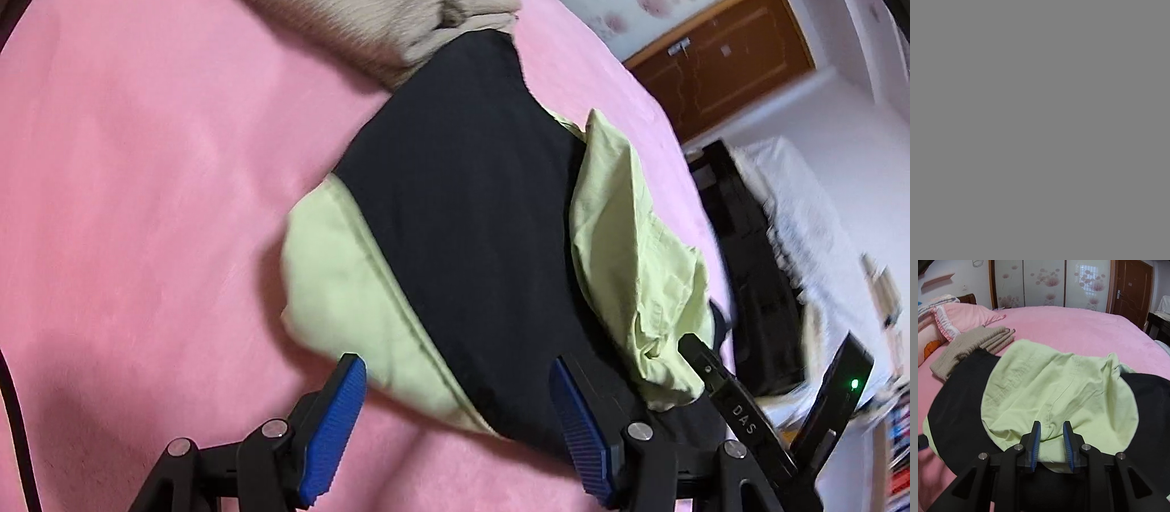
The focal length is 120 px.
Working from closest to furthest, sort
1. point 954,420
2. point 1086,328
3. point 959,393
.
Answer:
point 954,420 < point 959,393 < point 1086,328

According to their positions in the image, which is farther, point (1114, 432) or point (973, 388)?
point (973, 388)

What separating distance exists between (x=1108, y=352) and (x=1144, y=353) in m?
0.21

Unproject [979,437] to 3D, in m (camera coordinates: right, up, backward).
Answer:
(-0.104, -0.079, -0.155)

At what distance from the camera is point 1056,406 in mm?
156

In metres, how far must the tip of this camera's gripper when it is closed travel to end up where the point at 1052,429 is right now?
0.02

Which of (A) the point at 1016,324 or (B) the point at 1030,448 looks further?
(A) the point at 1016,324

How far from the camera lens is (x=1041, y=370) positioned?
20.2 cm

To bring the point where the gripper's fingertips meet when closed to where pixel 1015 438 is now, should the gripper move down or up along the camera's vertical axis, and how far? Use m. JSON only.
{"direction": "down", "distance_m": 0.023}

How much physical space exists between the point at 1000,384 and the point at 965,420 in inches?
3.71

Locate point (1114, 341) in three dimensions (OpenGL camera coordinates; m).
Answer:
(0.282, 0.186, -0.400)

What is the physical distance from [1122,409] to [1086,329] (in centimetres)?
47.6

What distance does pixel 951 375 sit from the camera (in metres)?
0.24

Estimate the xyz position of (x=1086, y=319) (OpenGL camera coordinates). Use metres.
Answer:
(0.269, 0.442, -0.663)

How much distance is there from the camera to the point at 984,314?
757 millimetres

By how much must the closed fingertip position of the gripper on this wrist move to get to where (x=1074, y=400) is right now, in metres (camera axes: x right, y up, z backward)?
(0.032, 0.024, -0.032)

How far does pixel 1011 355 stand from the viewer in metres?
0.21

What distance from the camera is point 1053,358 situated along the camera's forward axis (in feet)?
0.69

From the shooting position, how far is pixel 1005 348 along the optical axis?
391 mm

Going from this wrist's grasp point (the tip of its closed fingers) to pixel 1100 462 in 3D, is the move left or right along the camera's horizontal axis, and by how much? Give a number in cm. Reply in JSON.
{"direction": "right", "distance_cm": 2.4}

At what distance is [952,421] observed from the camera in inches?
6.67

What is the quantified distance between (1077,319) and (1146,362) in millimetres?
518

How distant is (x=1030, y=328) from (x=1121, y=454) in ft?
1.96

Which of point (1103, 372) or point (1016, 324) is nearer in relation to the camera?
point (1103, 372)

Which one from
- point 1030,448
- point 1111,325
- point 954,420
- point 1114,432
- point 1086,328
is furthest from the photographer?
point 1111,325

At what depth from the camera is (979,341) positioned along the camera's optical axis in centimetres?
32.3

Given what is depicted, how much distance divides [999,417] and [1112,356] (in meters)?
0.22
